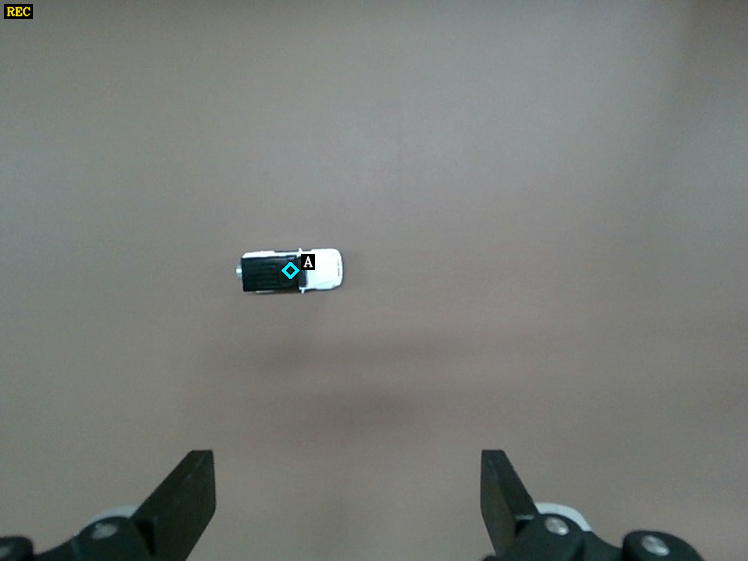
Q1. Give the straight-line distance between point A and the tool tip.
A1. 0.421 metres.

